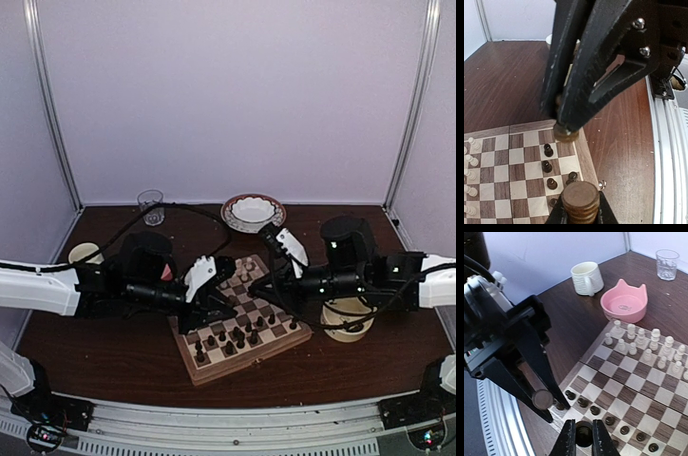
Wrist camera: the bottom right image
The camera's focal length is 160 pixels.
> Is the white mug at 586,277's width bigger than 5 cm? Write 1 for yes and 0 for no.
1
